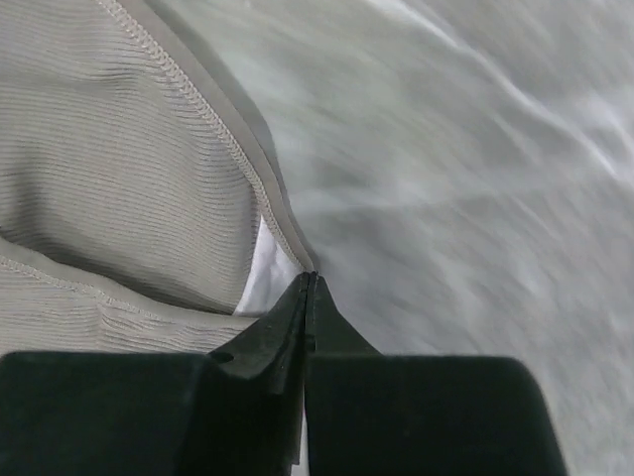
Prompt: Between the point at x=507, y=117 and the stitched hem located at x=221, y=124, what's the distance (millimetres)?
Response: Around 92 mm

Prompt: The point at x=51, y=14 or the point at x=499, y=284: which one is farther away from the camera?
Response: The point at x=499, y=284

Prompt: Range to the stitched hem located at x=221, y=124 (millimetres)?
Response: Around 114 mm

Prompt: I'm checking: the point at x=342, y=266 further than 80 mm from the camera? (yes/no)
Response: Yes

